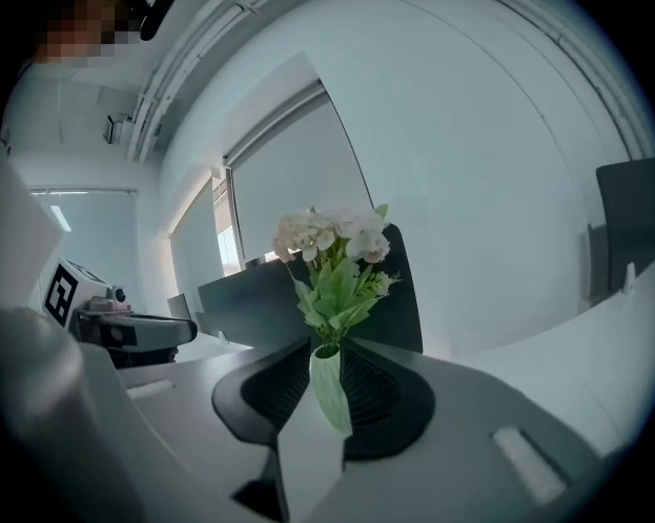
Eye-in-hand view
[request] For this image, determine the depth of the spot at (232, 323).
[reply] It's roughly 0.461 meters from the lens.
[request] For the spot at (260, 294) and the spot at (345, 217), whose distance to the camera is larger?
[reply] The spot at (260, 294), I'd say.
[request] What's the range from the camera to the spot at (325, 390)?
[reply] Roughly 0.148 meters from the viewpoint.
